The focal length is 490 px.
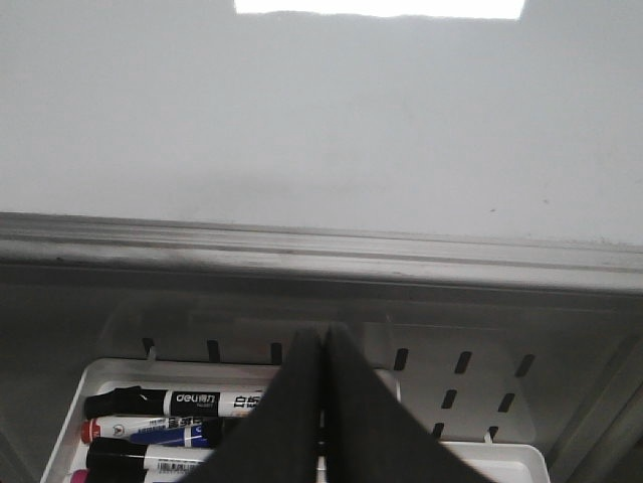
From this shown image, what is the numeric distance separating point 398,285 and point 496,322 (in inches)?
3.92

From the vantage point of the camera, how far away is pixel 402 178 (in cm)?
20.2

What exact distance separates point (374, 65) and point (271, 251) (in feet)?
0.286

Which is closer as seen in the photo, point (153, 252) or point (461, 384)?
point (153, 252)

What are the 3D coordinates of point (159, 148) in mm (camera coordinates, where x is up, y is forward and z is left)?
(34, 203, 68)

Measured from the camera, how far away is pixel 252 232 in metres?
0.201

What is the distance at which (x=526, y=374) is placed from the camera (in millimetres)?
309

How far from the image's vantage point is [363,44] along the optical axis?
20.4cm

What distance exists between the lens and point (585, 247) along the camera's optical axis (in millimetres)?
201

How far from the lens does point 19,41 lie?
20.4 centimetres

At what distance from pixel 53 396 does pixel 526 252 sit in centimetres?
32.5

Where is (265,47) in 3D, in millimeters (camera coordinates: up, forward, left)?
(76, 204, 25)

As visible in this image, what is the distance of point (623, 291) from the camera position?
198mm

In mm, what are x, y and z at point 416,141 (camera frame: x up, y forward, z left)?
(37, 203, -38)

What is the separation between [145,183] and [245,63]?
0.064 meters

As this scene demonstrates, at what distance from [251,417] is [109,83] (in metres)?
0.173

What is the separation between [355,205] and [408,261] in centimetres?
3.1

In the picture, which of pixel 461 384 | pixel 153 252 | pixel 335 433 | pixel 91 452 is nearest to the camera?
pixel 335 433

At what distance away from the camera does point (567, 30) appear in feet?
0.669

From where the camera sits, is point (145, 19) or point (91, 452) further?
point (91, 452)

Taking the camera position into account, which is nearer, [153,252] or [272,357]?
[153,252]

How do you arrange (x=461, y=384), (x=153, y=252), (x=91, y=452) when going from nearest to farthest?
(x=153, y=252) → (x=91, y=452) → (x=461, y=384)

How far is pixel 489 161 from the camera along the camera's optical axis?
20.3 centimetres
